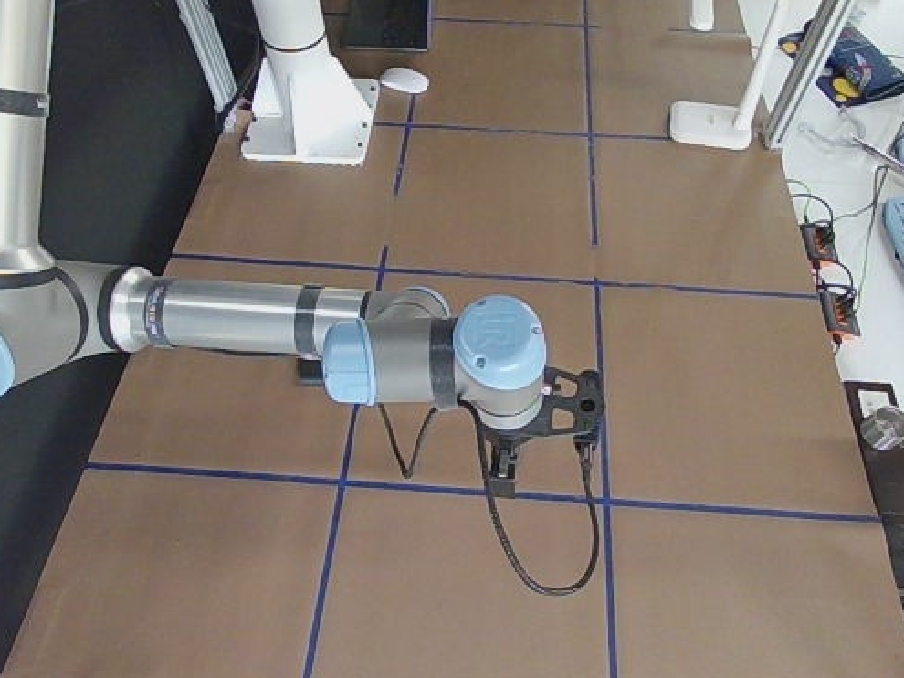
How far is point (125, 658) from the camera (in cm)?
88.9
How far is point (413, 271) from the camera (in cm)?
125.5
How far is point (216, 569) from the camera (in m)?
0.95
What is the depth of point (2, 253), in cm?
58.9
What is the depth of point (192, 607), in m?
0.92
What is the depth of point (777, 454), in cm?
105.0
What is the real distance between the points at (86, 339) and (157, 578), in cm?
42.7
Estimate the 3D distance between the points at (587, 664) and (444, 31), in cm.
140.3
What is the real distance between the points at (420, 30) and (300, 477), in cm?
111.4
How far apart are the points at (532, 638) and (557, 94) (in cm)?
113.0
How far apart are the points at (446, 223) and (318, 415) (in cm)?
45.1
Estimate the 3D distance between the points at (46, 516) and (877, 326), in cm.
152.9
